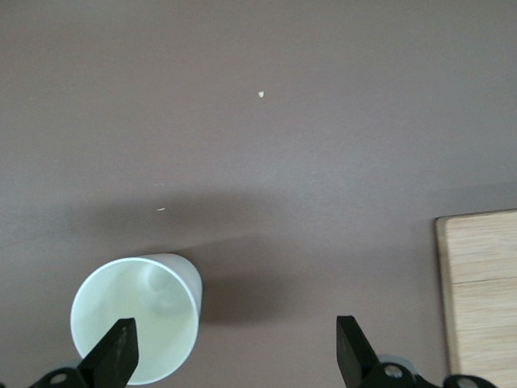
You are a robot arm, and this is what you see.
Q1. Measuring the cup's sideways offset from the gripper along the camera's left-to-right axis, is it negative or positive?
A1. negative

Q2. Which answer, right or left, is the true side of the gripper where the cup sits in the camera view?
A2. left

